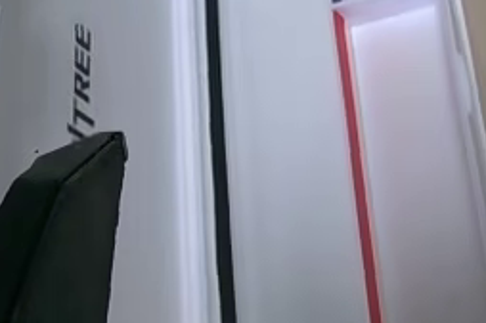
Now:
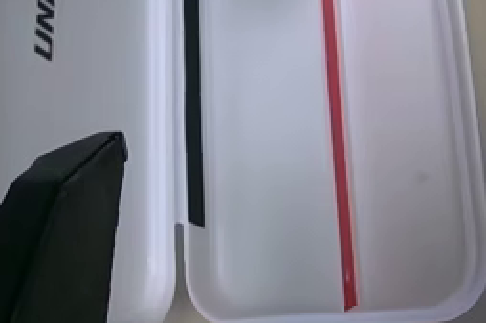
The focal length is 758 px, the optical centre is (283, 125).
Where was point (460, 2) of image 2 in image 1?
[482, 127]
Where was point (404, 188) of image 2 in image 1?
[437, 313]
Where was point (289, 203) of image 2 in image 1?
out of view
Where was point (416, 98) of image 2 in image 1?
[444, 222]
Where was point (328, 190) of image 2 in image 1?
[360, 315]
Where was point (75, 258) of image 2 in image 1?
on the gripper
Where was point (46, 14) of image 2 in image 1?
hidden
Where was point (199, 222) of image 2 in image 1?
out of view
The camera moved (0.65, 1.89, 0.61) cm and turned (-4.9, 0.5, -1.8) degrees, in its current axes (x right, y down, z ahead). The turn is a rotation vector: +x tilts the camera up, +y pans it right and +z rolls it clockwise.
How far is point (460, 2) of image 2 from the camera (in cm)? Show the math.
Match in image 1: (482, 127)
Lens distortion: small
Without the rotation = (482, 127) rotated by (4.9, -0.5, 1.8) degrees = (476, 68)
Shift in y = 68 - 2 = 66 px
Pixels from centre = 68 - 125 = -57 px
Depth = (focal length × move down - pixels from centre × move ahead) / shift = (758 × 1.89 - (-57) × 0.61) / 66 = (1432.62 - (-34.77)) / 66 = 1467.39 / 66 = 22.2 cm
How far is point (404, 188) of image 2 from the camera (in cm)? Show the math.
Match in image 1: (437, 313)
Lens distortion: small
Without the rotation = (437, 313) rotated by (4.9, -0.5, 1.8) degrees = (423, 250)
Shift in y = 250 - 188 = 62 px
Pixels from centre = 250 - 125 = 125 px
Depth = (focal length × move down - pixels from centre × move ahead) / shift = (758 × 1.89 - 125 × 0.61) / 62 = (1432.62 - 76.25) / 62 = 1356.37 / 62 = 21.9 cm
